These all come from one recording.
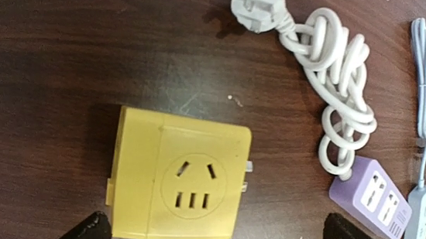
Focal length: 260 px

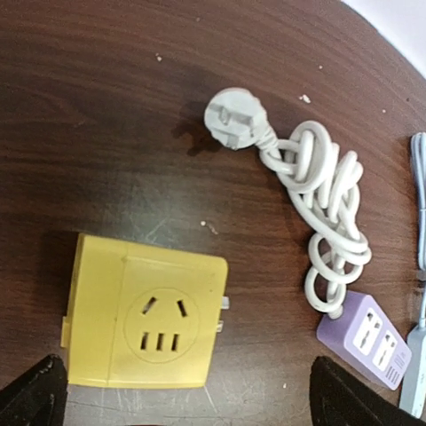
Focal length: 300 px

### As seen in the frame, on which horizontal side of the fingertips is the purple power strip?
right

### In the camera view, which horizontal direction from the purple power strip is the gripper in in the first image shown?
left

